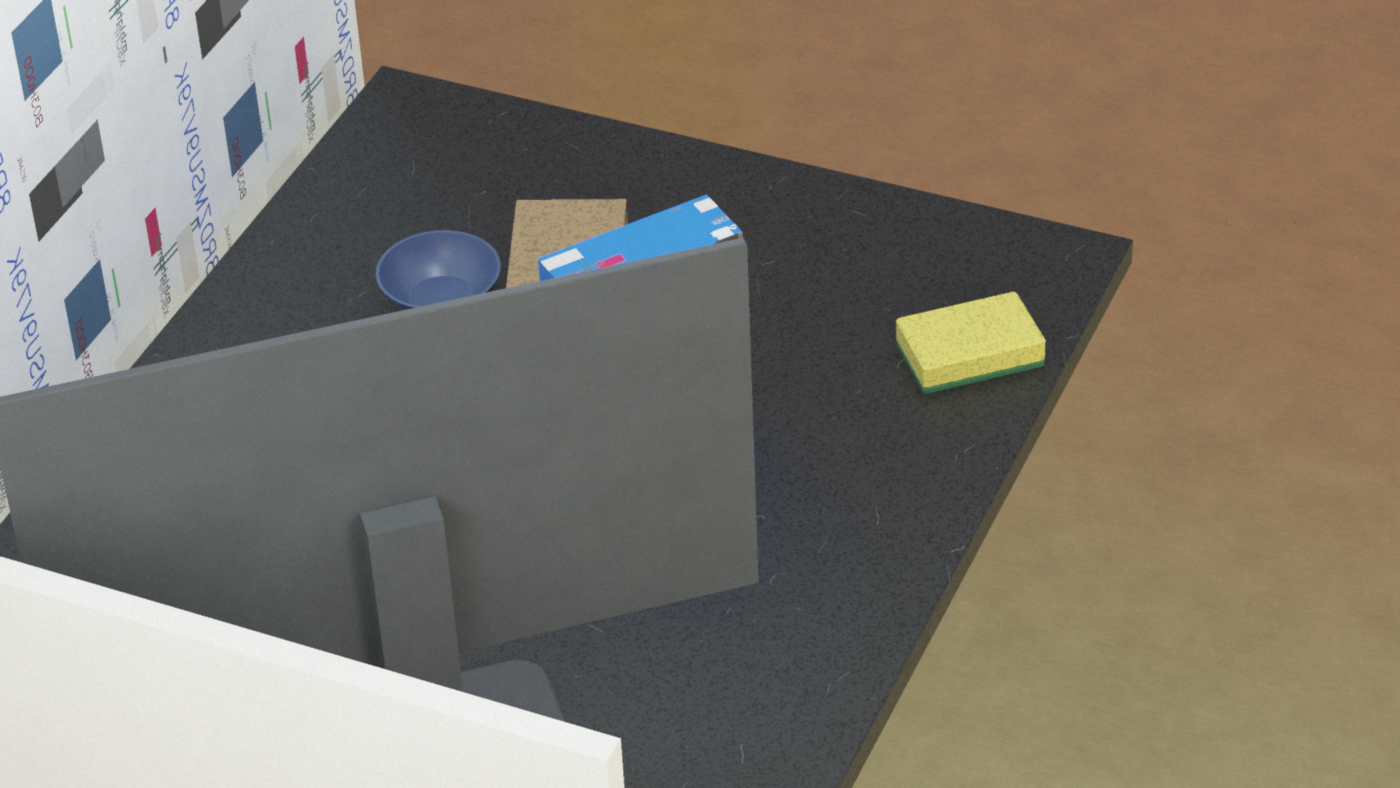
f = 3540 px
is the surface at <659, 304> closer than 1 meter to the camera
no

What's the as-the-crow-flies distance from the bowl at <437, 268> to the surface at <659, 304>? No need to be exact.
0.7 meters

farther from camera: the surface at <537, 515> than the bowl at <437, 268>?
no

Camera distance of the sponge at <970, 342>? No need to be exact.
3.0 meters

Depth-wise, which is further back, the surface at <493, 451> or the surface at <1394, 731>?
the surface at <1394, 731>

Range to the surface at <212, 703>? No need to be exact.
2.3 meters

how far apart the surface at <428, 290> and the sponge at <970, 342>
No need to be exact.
0.5 meters

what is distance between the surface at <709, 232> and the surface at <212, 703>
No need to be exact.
0.8 meters

